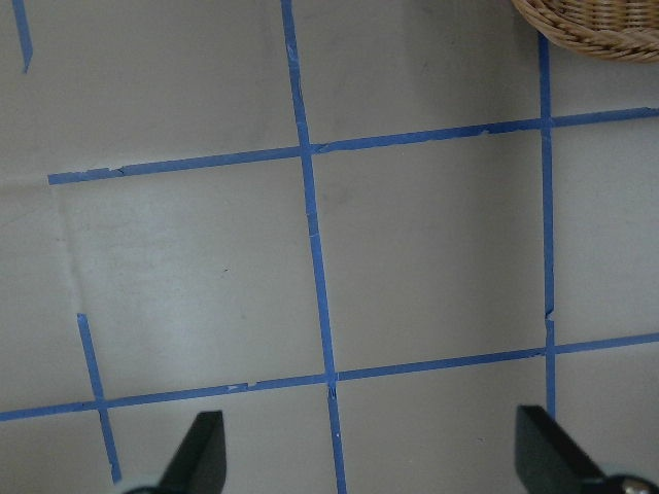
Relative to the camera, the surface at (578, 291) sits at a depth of 50cm.
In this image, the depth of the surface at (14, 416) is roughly 51cm.
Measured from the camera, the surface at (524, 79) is 46cm away.
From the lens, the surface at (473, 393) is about 52cm away.
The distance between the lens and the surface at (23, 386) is 50cm.
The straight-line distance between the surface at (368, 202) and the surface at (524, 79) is 19cm.
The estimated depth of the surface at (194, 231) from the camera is 47cm.
